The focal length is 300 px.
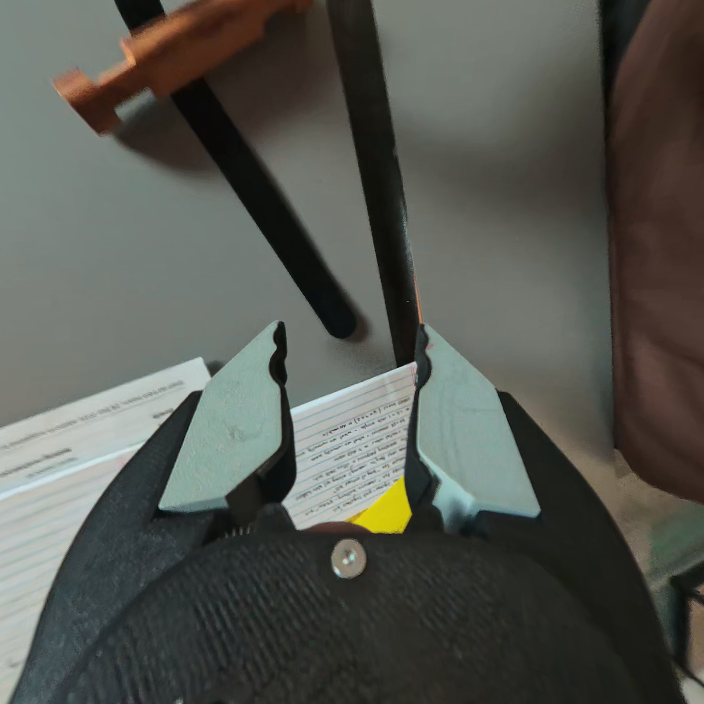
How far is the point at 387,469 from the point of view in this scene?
19.2cm

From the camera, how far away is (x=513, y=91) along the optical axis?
18.0cm

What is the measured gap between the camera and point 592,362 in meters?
0.230

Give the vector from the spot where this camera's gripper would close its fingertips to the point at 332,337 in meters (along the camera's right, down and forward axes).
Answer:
(-0.011, 0.007, 0.020)

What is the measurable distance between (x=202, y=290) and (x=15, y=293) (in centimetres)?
7.6

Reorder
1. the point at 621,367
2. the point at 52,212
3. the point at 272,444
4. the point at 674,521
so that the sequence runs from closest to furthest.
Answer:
the point at 272,444 < the point at 52,212 < the point at 621,367 < the point at 674,521

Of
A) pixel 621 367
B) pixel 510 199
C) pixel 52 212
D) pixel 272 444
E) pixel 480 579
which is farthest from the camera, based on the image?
pixel 621 367

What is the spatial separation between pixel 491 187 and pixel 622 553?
7.75 inches

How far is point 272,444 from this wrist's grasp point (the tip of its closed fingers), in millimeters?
89

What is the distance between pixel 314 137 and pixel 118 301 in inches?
5.07

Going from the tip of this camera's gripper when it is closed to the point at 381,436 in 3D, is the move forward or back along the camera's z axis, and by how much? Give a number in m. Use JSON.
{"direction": "forward", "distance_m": 0.035}

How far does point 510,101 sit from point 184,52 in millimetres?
179

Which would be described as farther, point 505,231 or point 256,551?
point 505,231

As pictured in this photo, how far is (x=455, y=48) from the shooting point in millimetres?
168

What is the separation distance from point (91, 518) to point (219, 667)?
1.59 inches

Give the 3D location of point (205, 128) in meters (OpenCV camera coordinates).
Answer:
(-0.070, -0.107, 0.141)

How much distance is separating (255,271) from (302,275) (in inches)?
0.97

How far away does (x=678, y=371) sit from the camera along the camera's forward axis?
0.188m

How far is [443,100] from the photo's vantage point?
170 mm

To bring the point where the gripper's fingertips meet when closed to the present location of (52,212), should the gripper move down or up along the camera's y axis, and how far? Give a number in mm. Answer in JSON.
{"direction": "up", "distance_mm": 47}

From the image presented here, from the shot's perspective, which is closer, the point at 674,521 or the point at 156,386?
the point at 156,386

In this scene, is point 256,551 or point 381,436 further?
point 381,436

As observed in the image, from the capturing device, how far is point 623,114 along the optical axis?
19.1 centimetres

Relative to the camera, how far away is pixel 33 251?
13.1 cm

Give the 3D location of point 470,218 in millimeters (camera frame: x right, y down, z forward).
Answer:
(74, -84, 185)

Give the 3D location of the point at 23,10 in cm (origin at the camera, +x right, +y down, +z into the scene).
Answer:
(-13.3, -13.8, 11.9)

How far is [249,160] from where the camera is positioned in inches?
5.84
